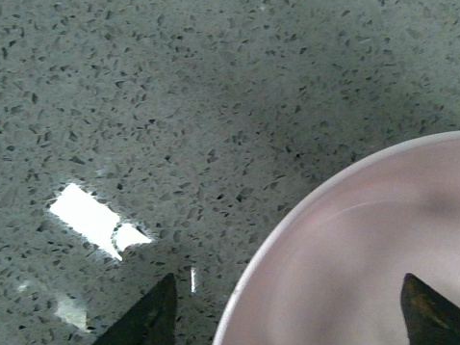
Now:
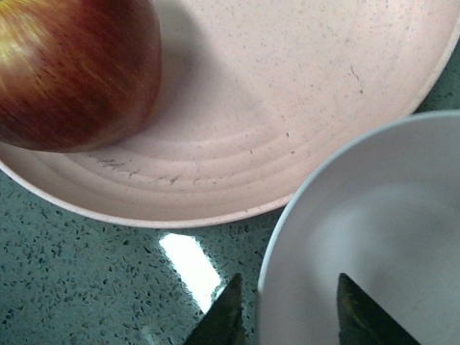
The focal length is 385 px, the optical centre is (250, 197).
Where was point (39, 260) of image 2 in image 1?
out of view
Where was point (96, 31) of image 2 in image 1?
out of view
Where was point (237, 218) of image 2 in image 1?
moved
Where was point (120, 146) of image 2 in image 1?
out of view
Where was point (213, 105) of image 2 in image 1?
out of view
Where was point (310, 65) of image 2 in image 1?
out of view
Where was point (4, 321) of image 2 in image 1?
out of view
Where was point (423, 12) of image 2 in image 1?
out of view
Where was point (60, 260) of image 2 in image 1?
out of view
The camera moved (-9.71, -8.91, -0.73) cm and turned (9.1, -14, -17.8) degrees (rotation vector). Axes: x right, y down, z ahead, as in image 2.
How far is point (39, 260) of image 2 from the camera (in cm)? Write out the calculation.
Same point in image 1: out of view, so can't triangulate
Estimated depth ~ 17.1 cm
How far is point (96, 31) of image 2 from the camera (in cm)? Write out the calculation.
Same point in image 1: out of view, so can't triangulate
Estimated depth ~ 10.7 cm
